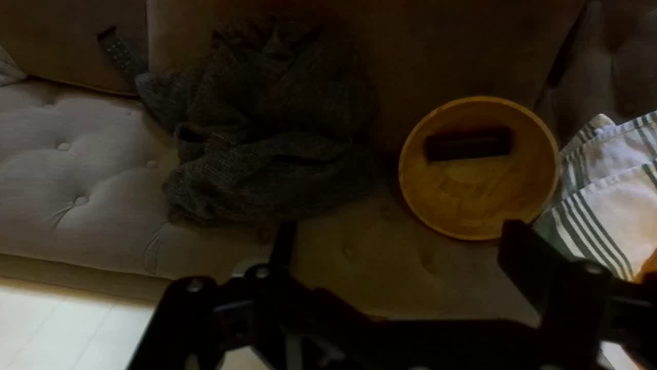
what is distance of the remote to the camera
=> 29.6 inches
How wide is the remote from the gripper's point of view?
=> 2.2 inches
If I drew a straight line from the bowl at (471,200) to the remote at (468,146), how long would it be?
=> 5.0 inches
